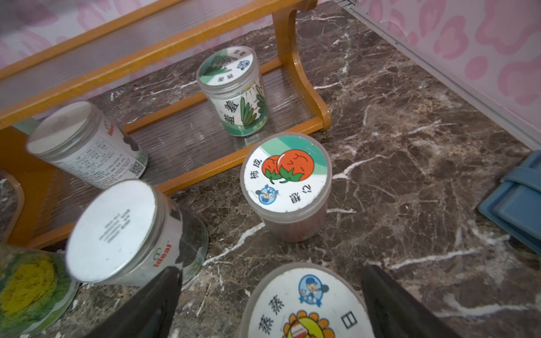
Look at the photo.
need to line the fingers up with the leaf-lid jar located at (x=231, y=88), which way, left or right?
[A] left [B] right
A

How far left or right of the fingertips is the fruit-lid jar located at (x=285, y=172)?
1.4 centimetres right

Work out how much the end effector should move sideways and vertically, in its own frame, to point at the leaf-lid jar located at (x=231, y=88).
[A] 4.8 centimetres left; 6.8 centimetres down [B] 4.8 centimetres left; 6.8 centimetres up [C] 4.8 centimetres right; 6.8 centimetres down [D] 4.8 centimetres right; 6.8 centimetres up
B

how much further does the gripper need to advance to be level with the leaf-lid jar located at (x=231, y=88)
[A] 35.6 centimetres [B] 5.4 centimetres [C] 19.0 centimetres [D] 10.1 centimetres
C

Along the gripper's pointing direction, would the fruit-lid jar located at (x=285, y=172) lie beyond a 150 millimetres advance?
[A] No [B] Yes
A

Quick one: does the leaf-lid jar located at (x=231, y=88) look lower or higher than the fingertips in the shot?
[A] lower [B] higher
B

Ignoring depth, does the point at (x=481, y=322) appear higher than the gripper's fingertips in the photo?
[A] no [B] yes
A

